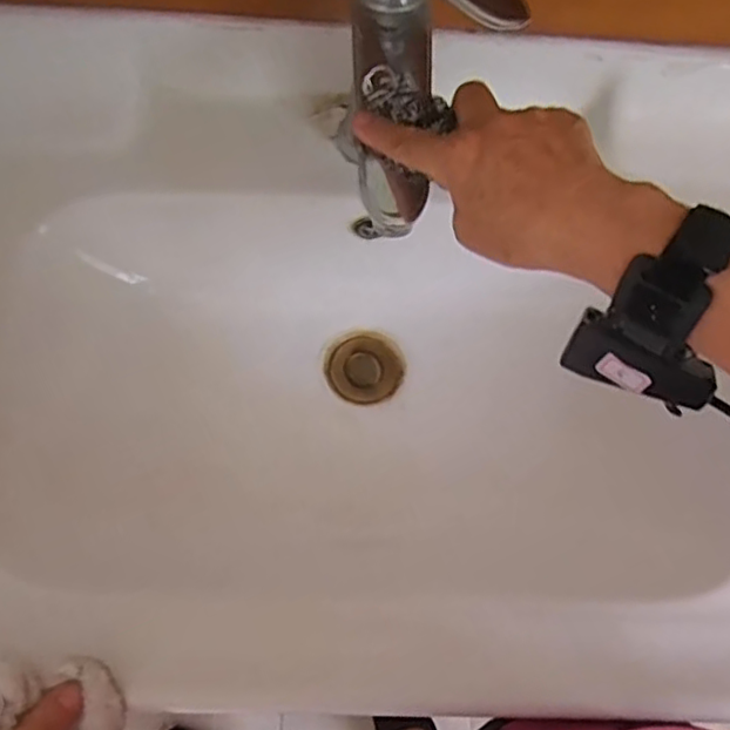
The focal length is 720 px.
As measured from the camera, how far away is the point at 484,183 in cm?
34.1

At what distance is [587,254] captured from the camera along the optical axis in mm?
317

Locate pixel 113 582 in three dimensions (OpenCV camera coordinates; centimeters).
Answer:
(-16.4, 14.2, 46.7)

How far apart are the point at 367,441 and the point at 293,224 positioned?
0.20m

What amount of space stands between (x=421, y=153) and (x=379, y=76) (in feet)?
0.21

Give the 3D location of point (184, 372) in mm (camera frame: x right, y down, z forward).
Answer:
(-144, 6, 573)

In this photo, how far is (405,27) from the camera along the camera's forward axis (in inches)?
16.90

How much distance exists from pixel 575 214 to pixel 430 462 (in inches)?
12.21

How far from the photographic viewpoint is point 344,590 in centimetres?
50.4

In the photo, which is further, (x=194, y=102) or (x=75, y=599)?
(x=194, y=102)

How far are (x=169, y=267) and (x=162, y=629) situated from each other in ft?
0.91

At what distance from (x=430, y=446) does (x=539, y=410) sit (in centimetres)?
9.5

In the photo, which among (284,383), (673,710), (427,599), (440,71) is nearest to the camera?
(673,710)

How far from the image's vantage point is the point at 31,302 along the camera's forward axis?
513mm

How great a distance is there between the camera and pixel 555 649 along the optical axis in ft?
1.46

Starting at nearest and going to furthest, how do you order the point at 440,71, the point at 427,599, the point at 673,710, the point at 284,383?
the point at 673,710 → the point at 427,599 → the point at 440,71 → the point at 284,383

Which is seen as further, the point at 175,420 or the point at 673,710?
the point at 175,420

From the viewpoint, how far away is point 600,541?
0.51 meters

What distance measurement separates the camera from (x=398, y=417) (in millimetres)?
618

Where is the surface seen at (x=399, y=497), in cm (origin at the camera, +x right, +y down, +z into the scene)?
(2.8, 10.5, 57.1)

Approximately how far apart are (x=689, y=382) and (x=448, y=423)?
0.28 m

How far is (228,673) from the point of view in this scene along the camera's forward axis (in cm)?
43.7

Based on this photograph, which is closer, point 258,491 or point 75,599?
point 75,599
